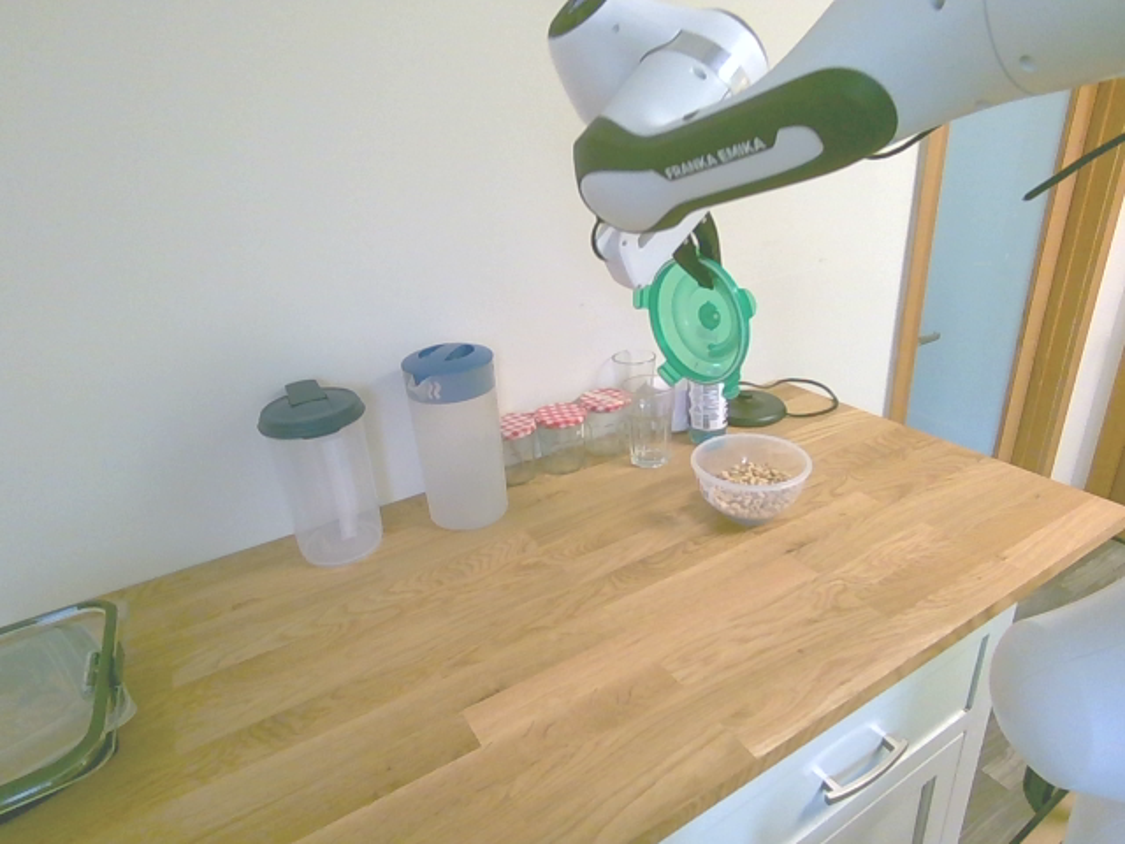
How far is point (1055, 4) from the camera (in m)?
0.332
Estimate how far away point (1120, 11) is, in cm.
32.0
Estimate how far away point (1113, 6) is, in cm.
32.0
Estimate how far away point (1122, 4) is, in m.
0.317
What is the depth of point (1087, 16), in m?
0.328
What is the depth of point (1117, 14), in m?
0.321
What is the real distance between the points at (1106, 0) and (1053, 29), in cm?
2.2
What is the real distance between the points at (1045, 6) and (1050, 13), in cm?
0.4
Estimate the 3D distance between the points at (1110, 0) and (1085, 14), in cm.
1.0
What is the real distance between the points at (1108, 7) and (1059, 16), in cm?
1.9
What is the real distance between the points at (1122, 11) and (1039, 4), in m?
0.034
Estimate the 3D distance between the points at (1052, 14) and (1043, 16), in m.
0.004
